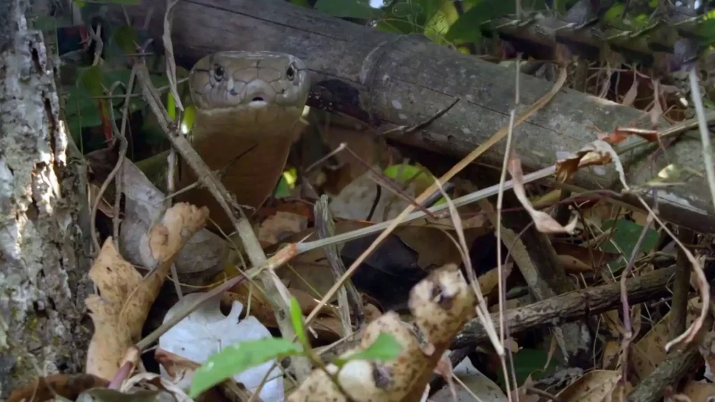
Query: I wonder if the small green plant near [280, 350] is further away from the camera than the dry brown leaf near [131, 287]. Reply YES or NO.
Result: NO.
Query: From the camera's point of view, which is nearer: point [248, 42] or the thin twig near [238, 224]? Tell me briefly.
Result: The thin twig near [238, 224].
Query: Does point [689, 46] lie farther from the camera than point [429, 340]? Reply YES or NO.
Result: YES.
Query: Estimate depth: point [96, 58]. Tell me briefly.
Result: About 594mm from the camera.
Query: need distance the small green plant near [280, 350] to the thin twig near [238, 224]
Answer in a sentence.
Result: My estimate is 160mm.
